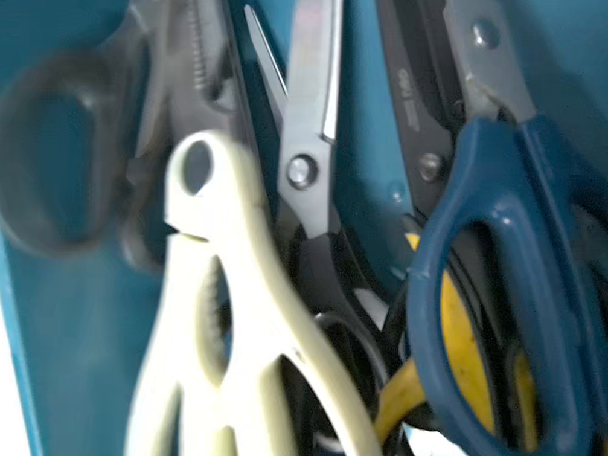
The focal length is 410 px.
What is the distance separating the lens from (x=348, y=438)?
8.0 centimetres

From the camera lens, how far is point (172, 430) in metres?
0.11

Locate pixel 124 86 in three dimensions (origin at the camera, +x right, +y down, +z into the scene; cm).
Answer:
(-4.8, -3.6, 12.4)

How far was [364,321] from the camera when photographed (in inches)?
4.12

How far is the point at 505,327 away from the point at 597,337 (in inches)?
0.73

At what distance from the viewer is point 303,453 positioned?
0.10m

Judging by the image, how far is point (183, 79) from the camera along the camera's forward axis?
12.2cm

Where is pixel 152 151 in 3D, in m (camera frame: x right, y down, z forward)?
(-0.041, -0.019, 0.123)

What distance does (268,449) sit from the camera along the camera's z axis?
91 mm

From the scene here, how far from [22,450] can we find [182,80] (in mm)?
234

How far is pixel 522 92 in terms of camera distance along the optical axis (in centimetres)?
9.2

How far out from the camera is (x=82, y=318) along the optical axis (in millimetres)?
113

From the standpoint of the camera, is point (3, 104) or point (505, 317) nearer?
point (505, 317)

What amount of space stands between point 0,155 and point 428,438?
0.12 metres

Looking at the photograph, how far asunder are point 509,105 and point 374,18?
4.7 cm

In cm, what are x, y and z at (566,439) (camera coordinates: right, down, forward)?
(5.3, 4.0, 7.2)

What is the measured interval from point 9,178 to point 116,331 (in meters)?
0.04

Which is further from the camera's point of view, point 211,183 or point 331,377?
point 211,183

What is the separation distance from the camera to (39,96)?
4.42 inches

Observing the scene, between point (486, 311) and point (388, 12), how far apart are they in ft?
0.23

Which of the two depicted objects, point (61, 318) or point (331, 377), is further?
point (61, 318)
